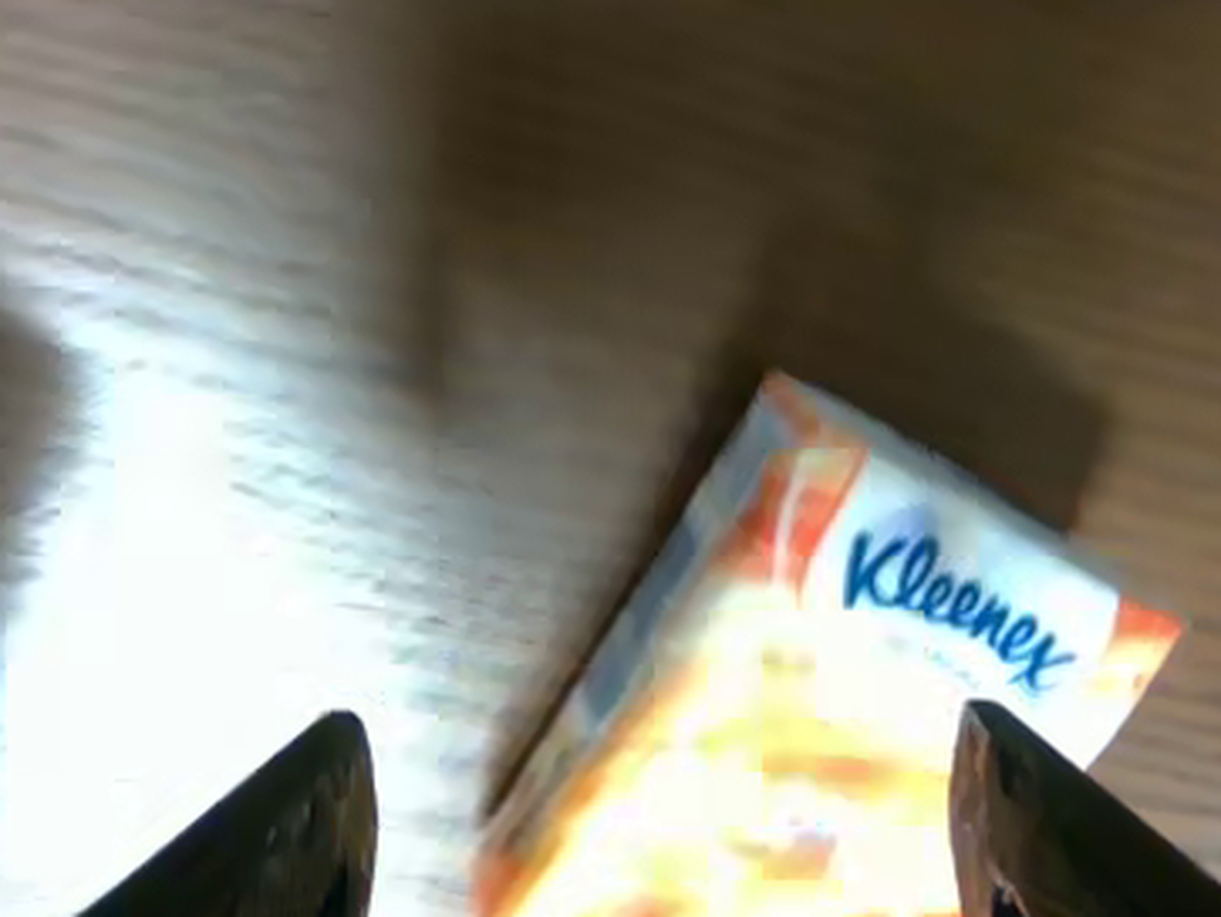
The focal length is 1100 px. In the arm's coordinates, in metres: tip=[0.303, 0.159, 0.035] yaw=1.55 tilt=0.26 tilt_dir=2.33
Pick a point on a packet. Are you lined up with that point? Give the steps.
Packet: pixel (716, 864)
Where the gripper would land: (579, 595)
Offset right in the image ≈ 0.015 m
Offset up in the image ≈ -0.029 m
Image right, in the arm's axes = (cos(yaw), sin(yaw)) = (cos(1.55), sin(1.55)) = (0.021, 1.000)
Image up, in the arm's axes = (-sin(yaw), cos(yaw)) = (-1.000, 0.021)
Move = offset right * image right + offset up * image up = 0.015 * (0.021, 1.000) + (-0.029) * (-1.000, 0.021) = (0.029, 0.014) m
New position = tip + move = (0.303, 0.159) + (0.029, 0.014) = (0.332, 0.173) m
Length of the move = sqrt(0.029^2 + 0.014^2) = 0.032 m
Lined up (within 0.02 m)? 0.032 >= 0.02, so no
